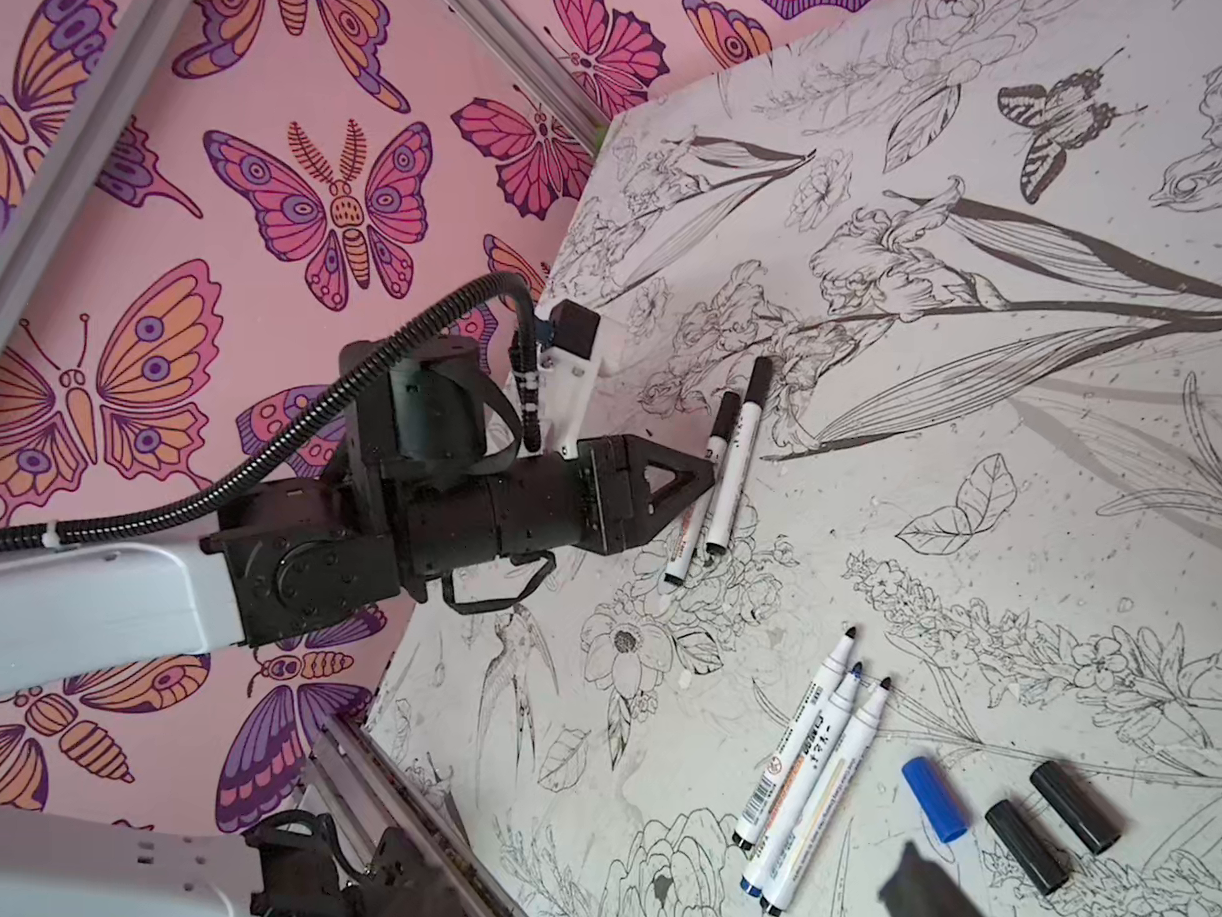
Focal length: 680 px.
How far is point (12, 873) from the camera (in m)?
0.290
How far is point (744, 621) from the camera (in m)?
0.424
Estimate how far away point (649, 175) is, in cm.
69.2
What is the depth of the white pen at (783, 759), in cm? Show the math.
Real size ≈ 12.4 cm
Edges: (739, 846), (852, 627)
Size in the image = √((852 - 739)² + (846 - 627)²) = 246 px
Distance = focal length · real size / size in the image = 680 · 12.4 / 246 = 34.3 cm
